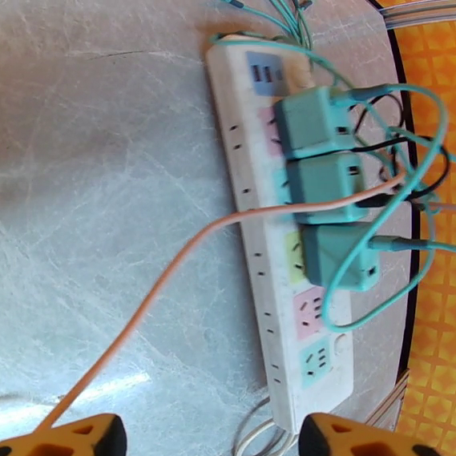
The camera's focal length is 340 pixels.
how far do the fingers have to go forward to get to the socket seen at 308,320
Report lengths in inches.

~5 inches

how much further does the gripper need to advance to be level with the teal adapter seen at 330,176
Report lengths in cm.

~13 centimeters

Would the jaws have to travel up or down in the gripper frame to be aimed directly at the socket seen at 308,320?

down

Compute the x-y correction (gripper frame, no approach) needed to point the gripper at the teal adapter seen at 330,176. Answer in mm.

right by 73 millimeters / up by 41 millimeters

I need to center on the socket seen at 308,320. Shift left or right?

right

